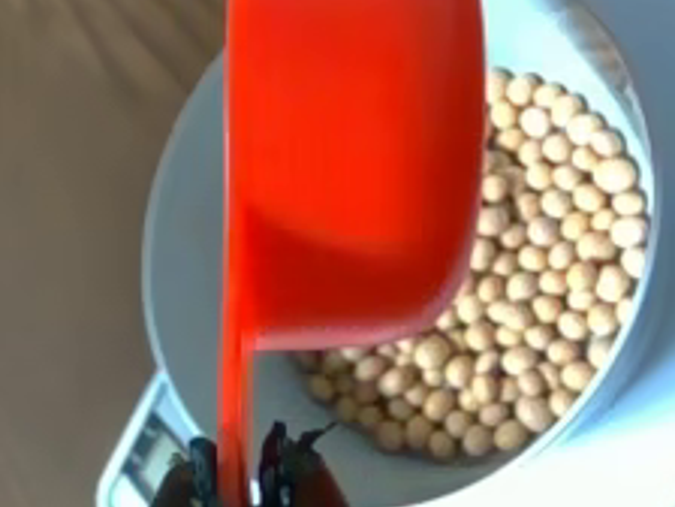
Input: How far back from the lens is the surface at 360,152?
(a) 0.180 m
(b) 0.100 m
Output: (b)
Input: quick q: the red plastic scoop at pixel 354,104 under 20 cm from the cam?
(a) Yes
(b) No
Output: (a)
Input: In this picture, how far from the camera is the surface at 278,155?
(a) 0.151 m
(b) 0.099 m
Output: (b)
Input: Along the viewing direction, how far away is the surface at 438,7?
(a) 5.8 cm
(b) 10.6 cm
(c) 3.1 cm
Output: (b)
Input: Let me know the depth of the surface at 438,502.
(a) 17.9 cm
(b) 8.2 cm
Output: (a)
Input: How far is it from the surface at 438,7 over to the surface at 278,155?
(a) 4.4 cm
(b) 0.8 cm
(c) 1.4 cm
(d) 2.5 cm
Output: (d)
